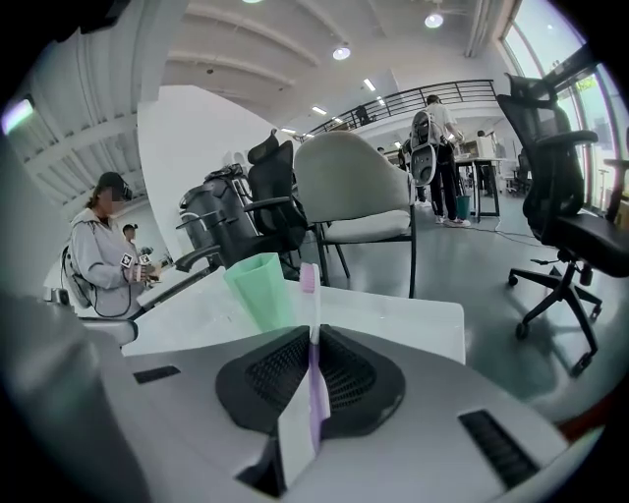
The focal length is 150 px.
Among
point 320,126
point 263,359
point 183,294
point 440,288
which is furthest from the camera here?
point 320,126

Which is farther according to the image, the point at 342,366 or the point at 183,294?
the point at 183,294

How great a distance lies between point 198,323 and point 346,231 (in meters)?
0.628

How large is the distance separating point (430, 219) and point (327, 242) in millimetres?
1897

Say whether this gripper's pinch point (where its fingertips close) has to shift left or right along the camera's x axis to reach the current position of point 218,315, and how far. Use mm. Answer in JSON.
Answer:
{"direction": "left", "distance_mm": 185}

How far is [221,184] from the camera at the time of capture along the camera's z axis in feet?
3.449

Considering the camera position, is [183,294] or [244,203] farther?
[244,203]

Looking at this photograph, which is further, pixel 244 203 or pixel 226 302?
pixel 244 203

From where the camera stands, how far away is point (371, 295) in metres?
0.182

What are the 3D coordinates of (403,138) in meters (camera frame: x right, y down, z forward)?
(2.908, -3.773, 3.778)

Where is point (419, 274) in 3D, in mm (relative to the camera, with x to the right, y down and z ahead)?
(722, 156, 910)

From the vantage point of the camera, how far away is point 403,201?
0.432 meters

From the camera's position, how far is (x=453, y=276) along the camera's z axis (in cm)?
76.4

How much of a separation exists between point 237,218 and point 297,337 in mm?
1280

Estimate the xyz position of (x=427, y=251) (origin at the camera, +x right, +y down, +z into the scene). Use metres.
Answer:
(0.980, -0.010, 1.131)

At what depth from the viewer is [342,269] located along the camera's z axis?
1.221 metres

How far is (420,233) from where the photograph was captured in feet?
4.819

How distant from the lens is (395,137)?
12.535 feet

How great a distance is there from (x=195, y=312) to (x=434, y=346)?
1.446 feet

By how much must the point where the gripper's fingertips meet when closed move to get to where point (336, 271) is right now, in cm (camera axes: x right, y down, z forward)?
(18.4, 10.9, 111.4)

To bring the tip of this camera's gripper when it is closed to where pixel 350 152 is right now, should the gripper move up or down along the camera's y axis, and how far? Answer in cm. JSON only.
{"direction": "up", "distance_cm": 32.8}

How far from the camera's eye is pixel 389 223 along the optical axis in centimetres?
60.0

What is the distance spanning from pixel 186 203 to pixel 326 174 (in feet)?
4.386

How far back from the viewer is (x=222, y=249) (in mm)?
245

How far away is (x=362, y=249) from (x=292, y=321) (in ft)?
4.544

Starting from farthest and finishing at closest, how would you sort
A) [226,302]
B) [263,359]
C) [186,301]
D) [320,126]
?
[320,126]
[186,301]
[226,302]
[263,359]

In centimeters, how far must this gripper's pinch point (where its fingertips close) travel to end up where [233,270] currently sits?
11.8
